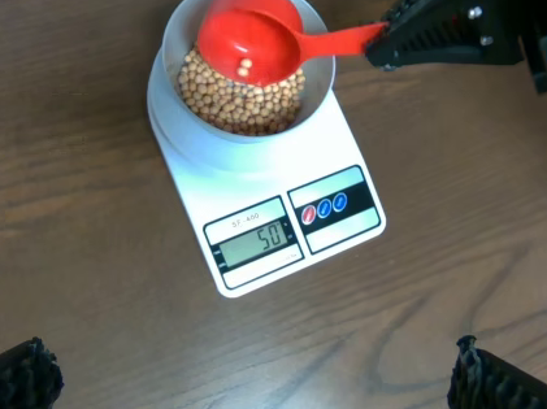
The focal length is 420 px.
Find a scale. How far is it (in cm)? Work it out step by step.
Location: (278, 196)
Endpoints: (175, 183), (343, 116)
Size in pixels = √((343 - 175)² + (183 - 116)²) = 181 px
True size ≈ 15.1 cm
Depth = focal length × true size / size in pixels = 420 × 15.1 / 181 = 35.0 cm
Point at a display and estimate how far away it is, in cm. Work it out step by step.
Location: (264, 239)
Endpoints: (224, 256), (284, 231)
Size in pixels = √((284 - 224)² + (256 - 231)²) = 65 px
True size ≈ 5.2 cm
Depth = focal length × true size / size in pixels = 420 × 5.2 / 65 = 33.6 cm
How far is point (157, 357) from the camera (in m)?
0.328
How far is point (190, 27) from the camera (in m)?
0.302
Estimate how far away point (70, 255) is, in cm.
33.0
